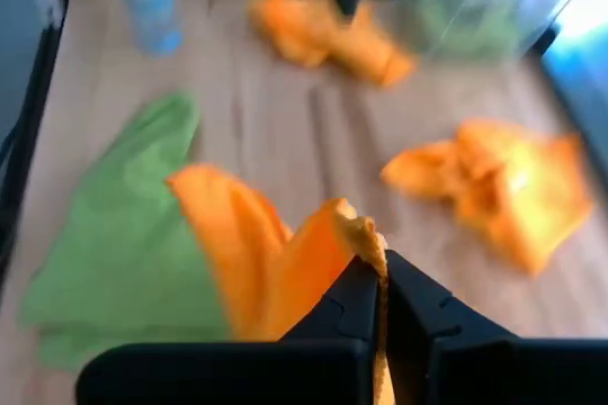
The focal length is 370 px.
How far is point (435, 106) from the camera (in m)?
0.55
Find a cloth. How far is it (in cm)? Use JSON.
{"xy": [508, 176], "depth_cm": 45.7}
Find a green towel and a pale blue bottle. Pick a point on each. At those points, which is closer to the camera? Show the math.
Green towel: pixel (122, 290), depth ≈ 33.7 cm
Pale blue bottle: pixel (154, 44), depth ≈ 48.6 cm
Comparison: 33.7 < 48.6
Closer: green towel
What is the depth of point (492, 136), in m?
0.52
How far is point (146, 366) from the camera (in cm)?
3.5
